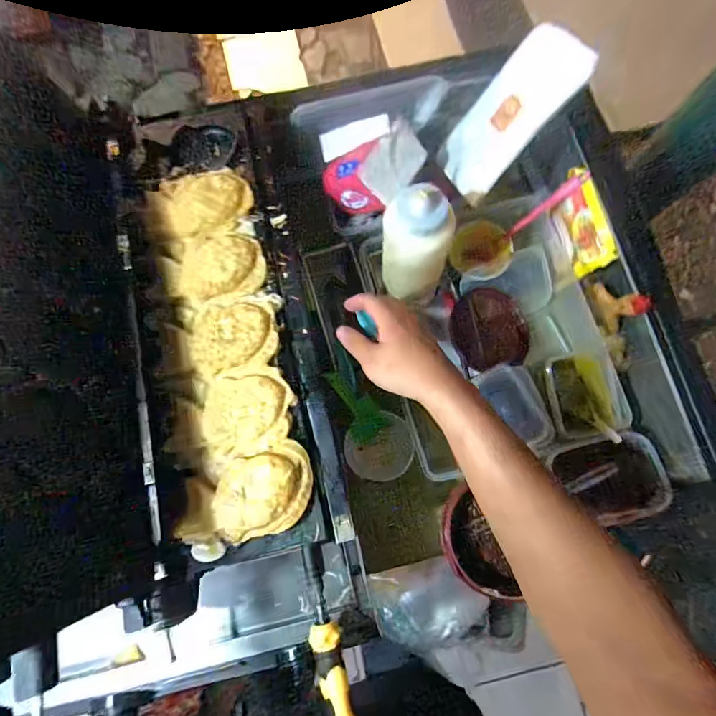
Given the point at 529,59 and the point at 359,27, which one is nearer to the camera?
the point at 529,59

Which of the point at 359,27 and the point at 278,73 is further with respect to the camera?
the point at 278,73

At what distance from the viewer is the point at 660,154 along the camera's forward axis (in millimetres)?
449

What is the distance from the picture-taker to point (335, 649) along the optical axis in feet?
1.217

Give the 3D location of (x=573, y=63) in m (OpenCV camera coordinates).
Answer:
(0.244, -0.333, 0.471)

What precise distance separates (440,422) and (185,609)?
289 millimetres

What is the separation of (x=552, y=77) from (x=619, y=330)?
0.319 meters

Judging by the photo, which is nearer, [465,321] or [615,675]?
[615,675]

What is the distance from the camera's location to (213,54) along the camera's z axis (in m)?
1.590

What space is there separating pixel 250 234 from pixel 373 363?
0.199 m

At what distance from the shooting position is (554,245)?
603 millimetres

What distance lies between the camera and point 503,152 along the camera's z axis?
534 millimetres

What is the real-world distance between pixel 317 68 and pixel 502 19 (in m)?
0.836

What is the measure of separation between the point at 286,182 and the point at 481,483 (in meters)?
0.475

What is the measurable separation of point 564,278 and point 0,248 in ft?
2.123

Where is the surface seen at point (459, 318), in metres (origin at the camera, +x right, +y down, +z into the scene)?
(0.150, -0.058, 0.613)

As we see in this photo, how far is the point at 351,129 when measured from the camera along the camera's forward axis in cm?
51.3

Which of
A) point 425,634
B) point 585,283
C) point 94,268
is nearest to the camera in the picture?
point 94,268

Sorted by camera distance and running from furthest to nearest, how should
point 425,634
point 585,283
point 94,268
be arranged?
point 425,634, point 585,283, point 94,268

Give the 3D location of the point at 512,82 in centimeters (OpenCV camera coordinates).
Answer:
(19.3, -34.4, 52.0)

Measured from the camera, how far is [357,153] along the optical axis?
51.3 cm

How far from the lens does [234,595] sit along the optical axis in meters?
0.432

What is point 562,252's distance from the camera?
23.24 inches
